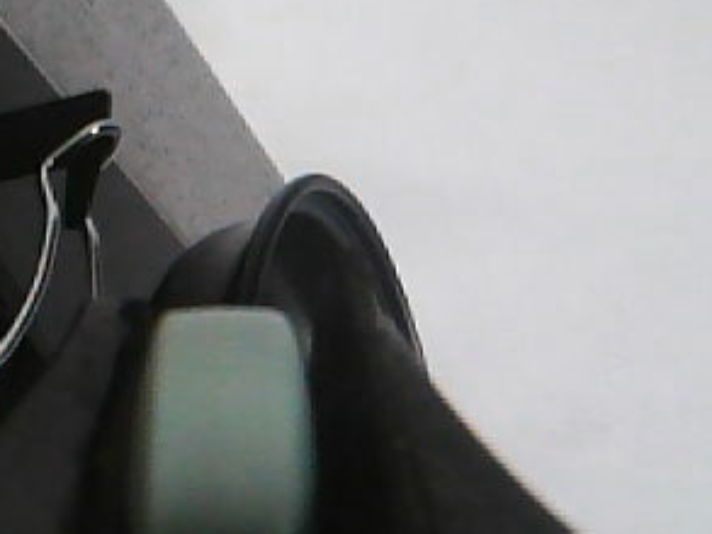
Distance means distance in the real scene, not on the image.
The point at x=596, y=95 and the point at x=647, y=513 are 47.6 cm apart.
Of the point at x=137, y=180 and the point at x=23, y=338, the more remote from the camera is the point at x=137, y=180.
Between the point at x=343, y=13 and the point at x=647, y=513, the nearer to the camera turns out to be the point at x=343, y=13.
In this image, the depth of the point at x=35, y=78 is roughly 37.6 cm.
